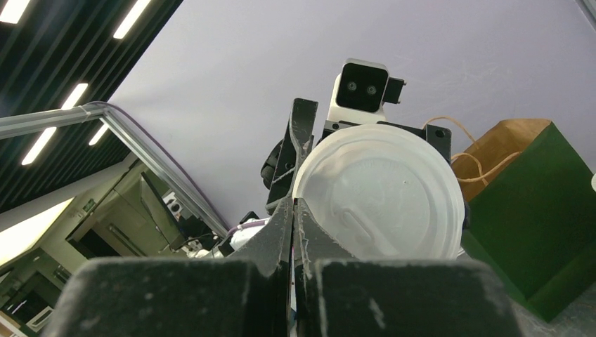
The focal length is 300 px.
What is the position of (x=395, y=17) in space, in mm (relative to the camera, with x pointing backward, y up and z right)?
(-684, 345, 224)

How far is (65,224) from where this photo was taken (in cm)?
431.2

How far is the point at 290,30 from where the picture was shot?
0.727 m

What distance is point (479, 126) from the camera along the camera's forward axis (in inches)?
28.84

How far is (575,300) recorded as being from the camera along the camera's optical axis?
0.501m

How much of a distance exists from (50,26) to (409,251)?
3.117 meters

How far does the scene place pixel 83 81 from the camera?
297.3 cm

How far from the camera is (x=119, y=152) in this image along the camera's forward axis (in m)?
4.583

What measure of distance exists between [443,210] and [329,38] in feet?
2.159

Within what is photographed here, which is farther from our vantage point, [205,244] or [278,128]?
[205,244]

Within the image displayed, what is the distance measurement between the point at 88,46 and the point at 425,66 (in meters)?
3.095

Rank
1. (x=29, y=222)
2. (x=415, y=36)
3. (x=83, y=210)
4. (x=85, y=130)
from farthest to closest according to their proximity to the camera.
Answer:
(x=83, y=210) > (x=29, y=222) > (x=85, y=130) > (x=415, y=36)

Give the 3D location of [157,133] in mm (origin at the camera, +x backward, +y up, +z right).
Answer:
(-871, 105, -399)

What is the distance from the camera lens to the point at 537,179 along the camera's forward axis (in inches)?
18.44

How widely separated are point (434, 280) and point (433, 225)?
13.3cm

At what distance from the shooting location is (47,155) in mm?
3367

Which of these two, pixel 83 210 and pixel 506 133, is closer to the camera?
pixel 506 133
